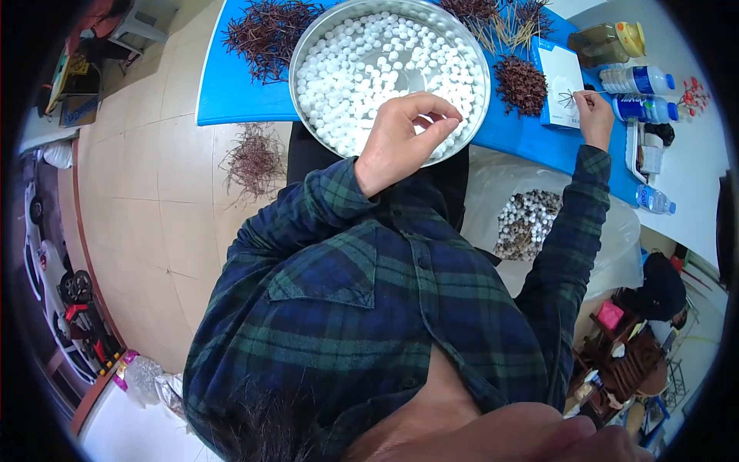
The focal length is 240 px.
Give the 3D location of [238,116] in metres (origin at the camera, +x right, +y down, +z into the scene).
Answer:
(-0.229, -0.192, 0.315)

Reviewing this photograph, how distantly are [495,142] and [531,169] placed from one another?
0.419 ft

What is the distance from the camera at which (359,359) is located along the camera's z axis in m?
0.141

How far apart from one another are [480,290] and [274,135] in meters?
1.061

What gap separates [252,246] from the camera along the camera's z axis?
0.275m

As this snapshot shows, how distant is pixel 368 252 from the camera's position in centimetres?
20.0

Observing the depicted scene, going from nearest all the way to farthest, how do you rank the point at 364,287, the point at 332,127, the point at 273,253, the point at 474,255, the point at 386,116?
the point at 364,287
the point at 386,116
the point at 474,255
the point at 273,253
the point at 332,127

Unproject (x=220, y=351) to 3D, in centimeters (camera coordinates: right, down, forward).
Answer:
(-11.8, 9.2, 13.6)

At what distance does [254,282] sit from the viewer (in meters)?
0.205

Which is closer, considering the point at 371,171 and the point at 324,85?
the point at 371,171

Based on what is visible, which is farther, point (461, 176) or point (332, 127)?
point (461, 176)

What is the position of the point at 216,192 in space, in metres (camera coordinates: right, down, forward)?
(-0.828, -0.200, 1.022)

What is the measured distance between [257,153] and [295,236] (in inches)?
35.00

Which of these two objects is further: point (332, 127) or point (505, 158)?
point (505, 158)

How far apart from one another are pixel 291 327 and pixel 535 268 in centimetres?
37.7

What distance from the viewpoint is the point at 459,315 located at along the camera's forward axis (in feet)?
0.603

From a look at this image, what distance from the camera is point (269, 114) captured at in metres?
0.322

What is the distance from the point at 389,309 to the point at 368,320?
0.019 meters

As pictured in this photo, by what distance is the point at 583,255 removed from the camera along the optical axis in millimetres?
248

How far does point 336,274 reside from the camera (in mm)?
185

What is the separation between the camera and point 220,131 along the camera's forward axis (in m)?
0.938

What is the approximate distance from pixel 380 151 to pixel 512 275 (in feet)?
1.788

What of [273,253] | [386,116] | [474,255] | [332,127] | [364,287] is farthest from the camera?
[332,127]
